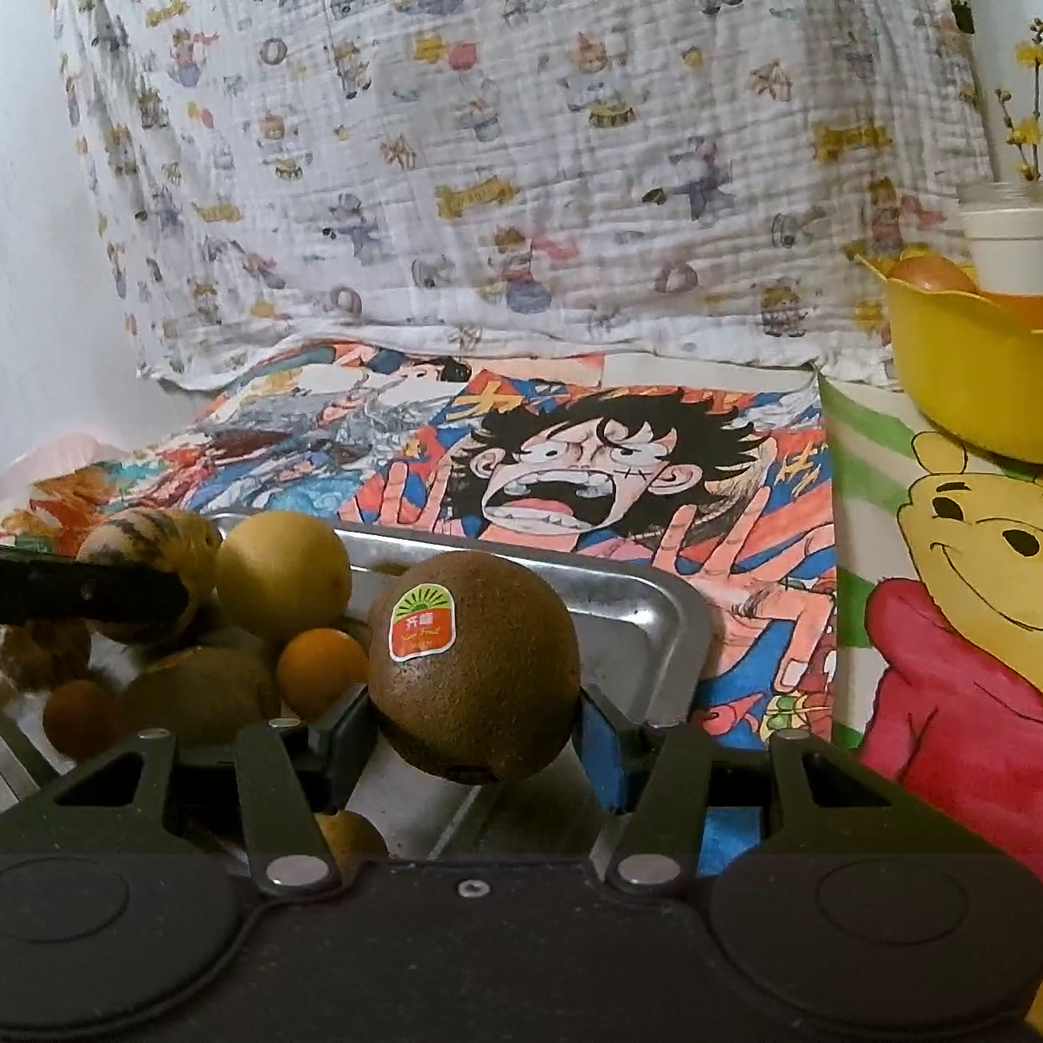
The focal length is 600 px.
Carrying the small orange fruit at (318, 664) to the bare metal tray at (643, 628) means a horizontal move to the right in the frame.
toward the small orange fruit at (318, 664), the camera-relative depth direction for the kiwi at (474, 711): farther
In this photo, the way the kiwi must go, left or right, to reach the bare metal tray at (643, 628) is right.
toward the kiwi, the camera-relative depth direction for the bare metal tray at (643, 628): closer
